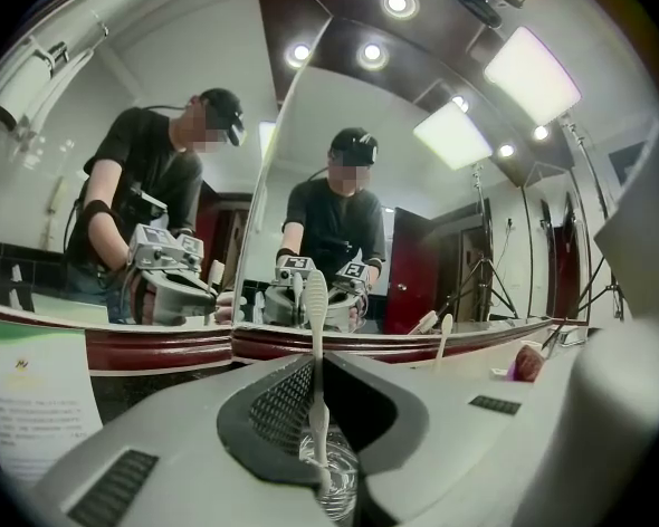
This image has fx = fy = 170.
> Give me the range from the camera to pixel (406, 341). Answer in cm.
20.6 cm
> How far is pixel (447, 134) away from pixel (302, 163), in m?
1.411 m
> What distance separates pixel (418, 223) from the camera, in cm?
190.9 cm
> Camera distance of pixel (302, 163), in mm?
1673 mm
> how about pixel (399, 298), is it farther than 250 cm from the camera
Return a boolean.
False
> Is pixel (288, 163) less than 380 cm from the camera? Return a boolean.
True
